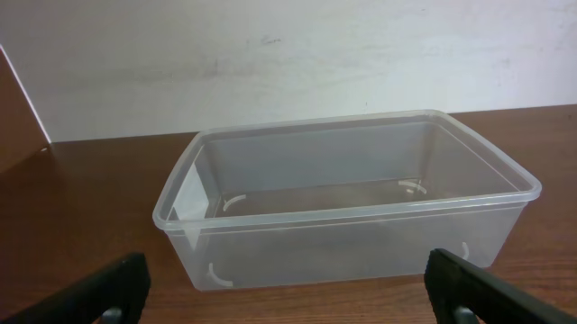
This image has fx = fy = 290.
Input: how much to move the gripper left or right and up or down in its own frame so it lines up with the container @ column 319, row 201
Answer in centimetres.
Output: 4.1 cm to the right; 14.7 cm down
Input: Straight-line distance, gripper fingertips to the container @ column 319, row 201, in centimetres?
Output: Approx. 30.1 cm
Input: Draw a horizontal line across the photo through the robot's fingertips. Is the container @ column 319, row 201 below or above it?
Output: Above
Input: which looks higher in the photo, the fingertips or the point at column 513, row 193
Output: The point at column 513, row 193
